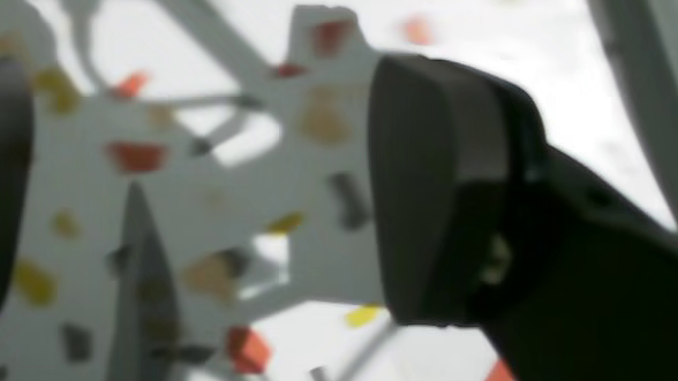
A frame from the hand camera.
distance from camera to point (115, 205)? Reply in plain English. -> Relative to the camera, point (115, 205) sits at a depth of 15.6 centimeters.
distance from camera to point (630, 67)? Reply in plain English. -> Relative to the camera, point (630, 67) sits at a depth of 14.6 centimeters.
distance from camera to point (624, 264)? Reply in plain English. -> Relative to the camera, point (624, 264) sits at a depth of 7.0 centimeters.
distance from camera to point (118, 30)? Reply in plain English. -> Relative to the camera, point (118, 30) sits at a depth of 14.3 centimeters.
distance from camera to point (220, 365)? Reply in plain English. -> Relative to the camera, point (220, 365) sits at a depth of 16.8 centimeters.
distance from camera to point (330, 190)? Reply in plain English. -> Relative to the camera, point (330, 190) sits at a depth of 15.4 centimeters.
